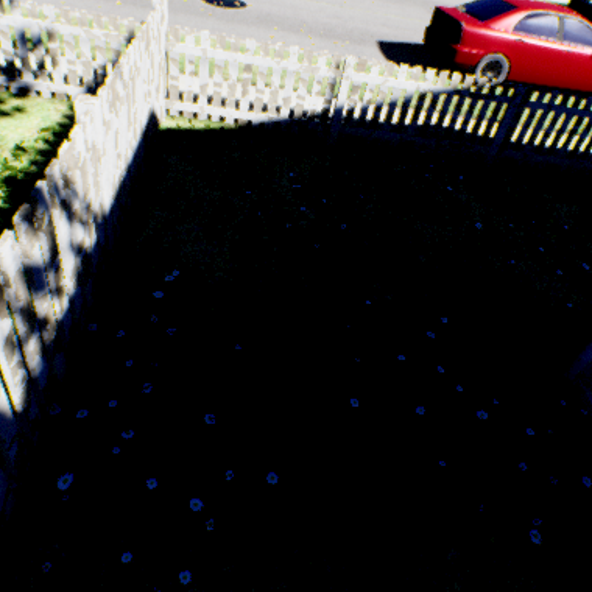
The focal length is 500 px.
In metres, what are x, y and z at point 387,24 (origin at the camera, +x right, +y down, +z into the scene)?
(2.43, -7.24, 12.54)

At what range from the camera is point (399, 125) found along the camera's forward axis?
283 inches

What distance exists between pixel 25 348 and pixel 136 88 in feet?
10.3

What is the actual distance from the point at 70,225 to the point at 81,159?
0.48 m

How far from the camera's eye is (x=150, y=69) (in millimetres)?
5624

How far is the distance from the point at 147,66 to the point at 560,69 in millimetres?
8602

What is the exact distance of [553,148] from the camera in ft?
24.7

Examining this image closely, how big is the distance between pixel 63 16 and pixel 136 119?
2209 mm

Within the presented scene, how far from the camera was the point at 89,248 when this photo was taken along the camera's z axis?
414cm

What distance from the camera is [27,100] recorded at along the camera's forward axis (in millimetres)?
6779

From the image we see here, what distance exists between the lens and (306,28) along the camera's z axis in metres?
11.1

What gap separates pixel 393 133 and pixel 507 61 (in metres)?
4.46

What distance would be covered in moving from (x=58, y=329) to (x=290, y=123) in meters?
4.61

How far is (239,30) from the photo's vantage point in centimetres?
1030

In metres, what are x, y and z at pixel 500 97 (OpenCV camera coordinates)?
(2.96, -2.88, 6.85)

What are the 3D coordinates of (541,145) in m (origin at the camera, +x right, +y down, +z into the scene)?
(3.84, -2.36, 7.48)

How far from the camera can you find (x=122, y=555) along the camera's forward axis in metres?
3.21

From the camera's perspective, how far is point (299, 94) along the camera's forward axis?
268 inches
